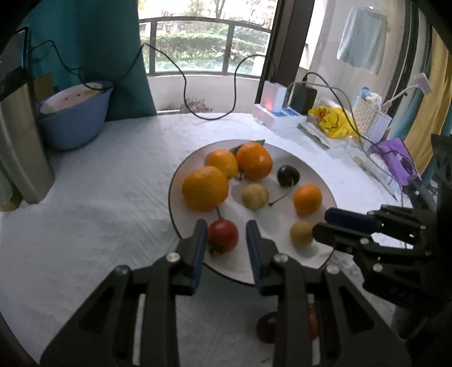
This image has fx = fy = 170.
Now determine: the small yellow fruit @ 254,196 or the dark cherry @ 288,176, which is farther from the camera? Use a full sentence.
Of the small yellow fruit @ 254,196 and the dark cherry @ 288,176, the more distant from the viewpoint is the dark cherry.
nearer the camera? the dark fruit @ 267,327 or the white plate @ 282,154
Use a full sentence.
Between the dark fruit @ 267,327 and the white plate @ 282,154, the one more in the foreground is the dark fruit.
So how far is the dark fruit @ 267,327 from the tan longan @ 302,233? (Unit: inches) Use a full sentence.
The real-world distance between the dark fruit @ 267,327 and the tan longan @ 302,233 is approximately 3.4 inches.
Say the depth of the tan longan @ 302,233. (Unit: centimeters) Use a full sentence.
In camera coordinates, the tan longan @ 302,233 has a depth of 14.1 centimeters.
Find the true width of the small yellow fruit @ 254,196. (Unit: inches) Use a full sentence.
To fit around the small yellow fruit @ 254,196, the fingers should spread 1.1 inches.
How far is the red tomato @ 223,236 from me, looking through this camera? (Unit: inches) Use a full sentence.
The estimated depth of the red tomato @ 223,236 from the camera is 4.4 inches.
